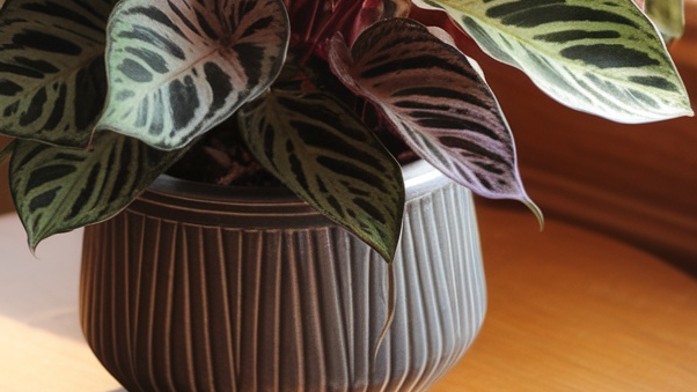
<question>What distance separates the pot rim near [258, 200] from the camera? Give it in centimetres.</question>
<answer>The pot rim near [258, 200] sits about 113.8 cm away.</answer>
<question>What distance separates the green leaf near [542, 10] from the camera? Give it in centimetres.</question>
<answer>The green leaf near [542, 10] sits about 107.6 cm away.</answer>
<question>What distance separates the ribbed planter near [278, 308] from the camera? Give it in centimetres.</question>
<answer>The ribbed planter near [278, 308] sits about 113.2 cm away.</answer>
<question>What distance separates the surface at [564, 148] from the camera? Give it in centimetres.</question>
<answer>The surface at [564, 148] sits about 149.9 cm away.</answer>
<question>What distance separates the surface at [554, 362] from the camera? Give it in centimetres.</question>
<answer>The surface at [554, 362] sits about 128.6 cm away.</answer>
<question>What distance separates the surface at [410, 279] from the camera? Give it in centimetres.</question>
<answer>The surface at [410, 279] sits about 115.1 cm away.</answer>
